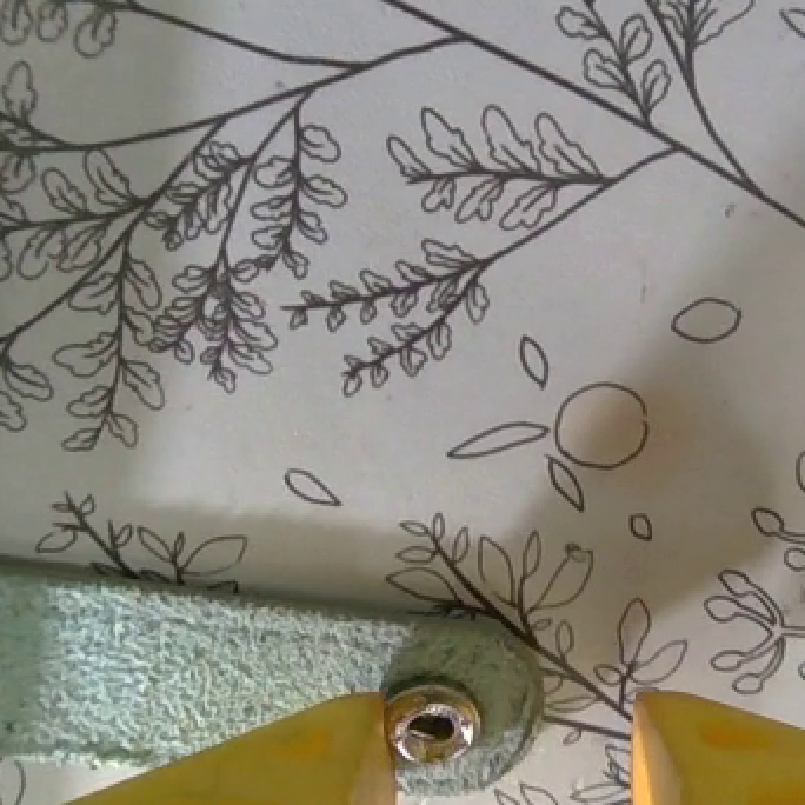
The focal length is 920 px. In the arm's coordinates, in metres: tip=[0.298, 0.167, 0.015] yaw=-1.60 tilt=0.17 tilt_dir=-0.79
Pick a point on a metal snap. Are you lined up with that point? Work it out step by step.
Metal snap: at (431, 721)
Where the gripper would land: (518, 732)
Offset right in the picture ≈ -0.009 m
Offset up in the picture ≈ 0.002 m
Picture right, in the arm's axes = (cos(yaw), sin(yaw)) = (cos(-1.60), sin(-1.60)) = (-0.029, -1.000)
Picture up, in the arm's axes = (-sin(yaw), cos(yaw)) = (1.000, -0.029)
Move = offset right × picture right + offset up × picture up = -0.009 × (-0.029, -1.000) + 0.002 × (1.000, -0.029) = (0.002, 0.009) m
New position = tip + move = (0.298, 0.167) + (0.002, 0.009) = (0.300, 0.176) m
Length of the move = √(0.002² + 0.009²) = 0.009 m
Lined up (within 0.02 m)? 0.009 < 0.02, so yes
